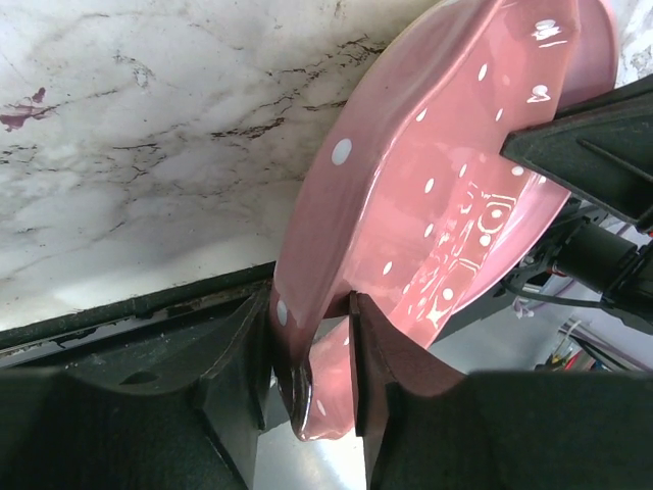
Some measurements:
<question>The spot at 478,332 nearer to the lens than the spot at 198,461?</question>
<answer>no</answer>
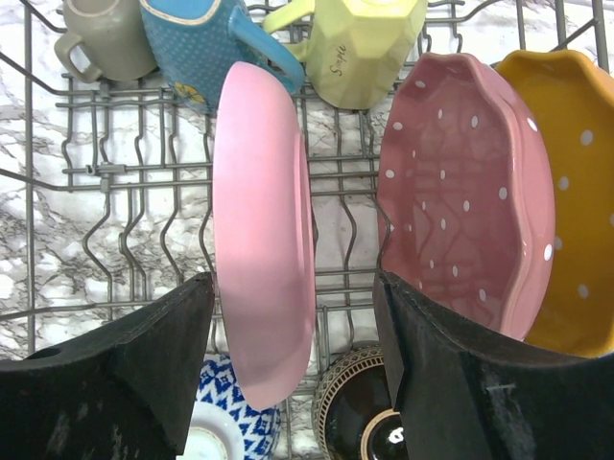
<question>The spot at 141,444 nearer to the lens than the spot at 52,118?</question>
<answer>yes</answer>
